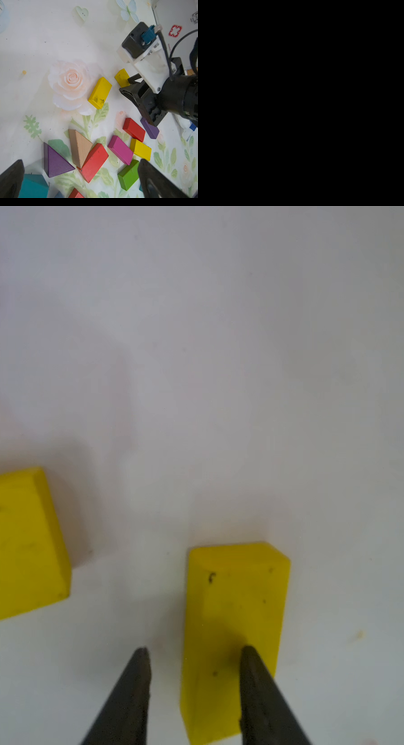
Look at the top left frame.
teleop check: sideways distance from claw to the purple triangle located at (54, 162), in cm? It comes to 4 cm to the left.
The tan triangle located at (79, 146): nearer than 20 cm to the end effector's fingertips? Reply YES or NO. YES
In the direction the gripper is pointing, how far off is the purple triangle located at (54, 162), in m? 0.05 m or so.
